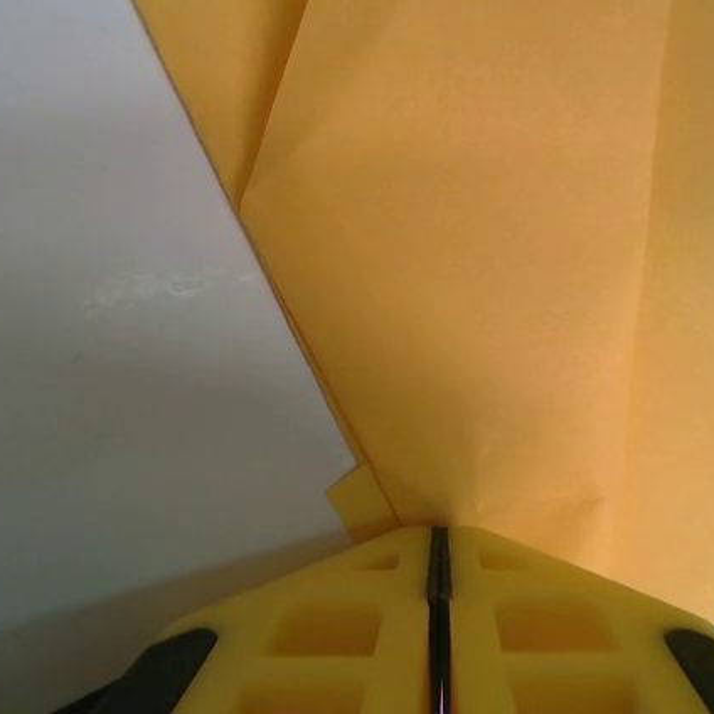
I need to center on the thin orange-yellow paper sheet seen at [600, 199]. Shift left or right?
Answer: right
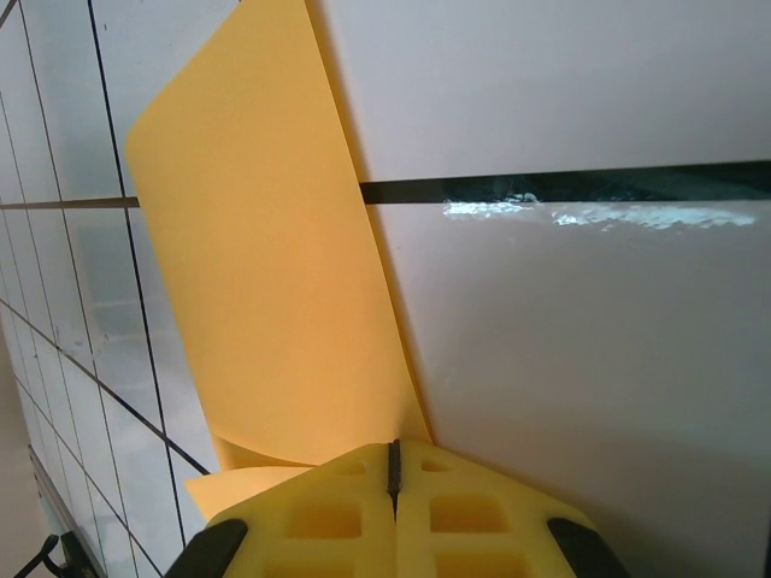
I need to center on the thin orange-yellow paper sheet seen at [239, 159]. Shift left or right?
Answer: left
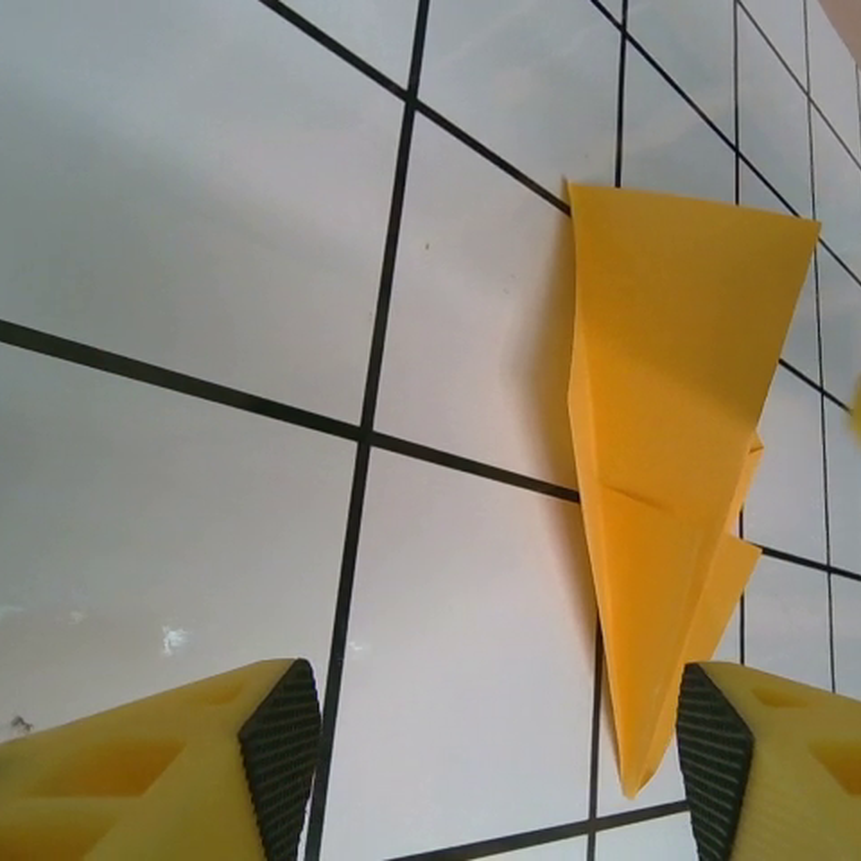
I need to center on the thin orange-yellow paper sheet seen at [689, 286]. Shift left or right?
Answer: right
